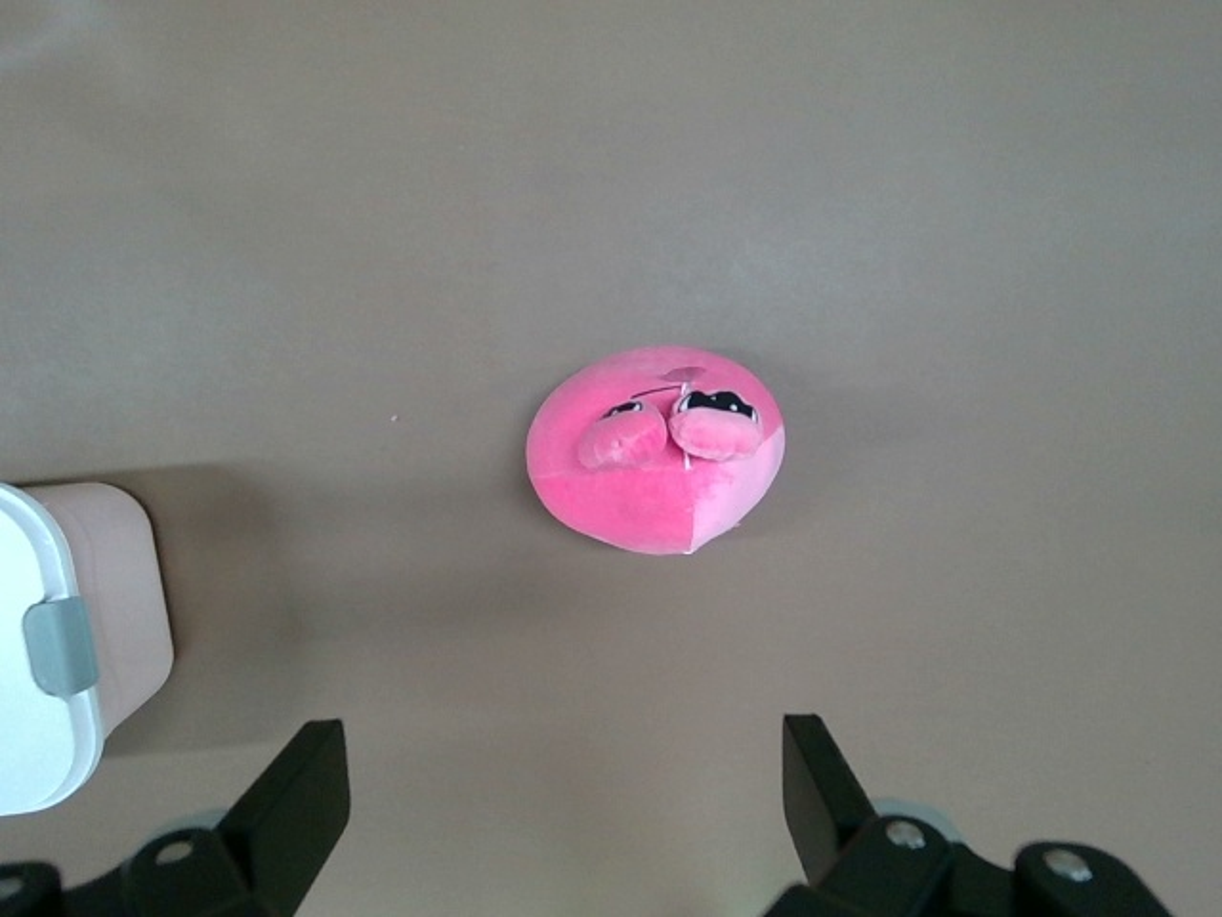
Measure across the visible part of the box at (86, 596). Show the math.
True span ~ 22.5 cm
Edges: (86, 484), (86, 778)
Apparent span = 778 - 484 = 294 px
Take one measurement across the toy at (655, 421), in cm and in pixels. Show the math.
True span ~ 14.5 cm
Edges: (655, 348), (655, 553)
Apparent span = 553 - 348 = 205 px
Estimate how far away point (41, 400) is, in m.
0.629
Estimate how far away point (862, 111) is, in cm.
58.4
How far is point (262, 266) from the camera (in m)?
0.609
